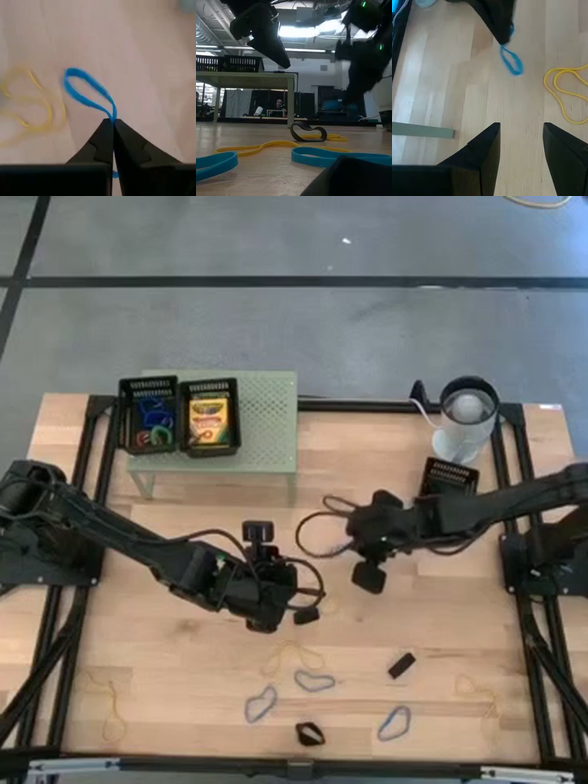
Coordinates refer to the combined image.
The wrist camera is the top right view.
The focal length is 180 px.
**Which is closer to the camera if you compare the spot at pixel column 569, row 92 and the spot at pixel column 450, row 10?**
The spot at pixel column 569, row 92.

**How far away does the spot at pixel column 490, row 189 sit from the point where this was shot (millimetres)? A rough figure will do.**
76 mm.

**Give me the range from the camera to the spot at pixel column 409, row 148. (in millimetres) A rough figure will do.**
358 mm.

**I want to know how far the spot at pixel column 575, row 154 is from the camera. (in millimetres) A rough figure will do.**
65 mm.

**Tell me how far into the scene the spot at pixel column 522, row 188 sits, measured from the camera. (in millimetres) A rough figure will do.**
222 mm.

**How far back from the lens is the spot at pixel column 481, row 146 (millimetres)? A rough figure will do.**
73 mm.

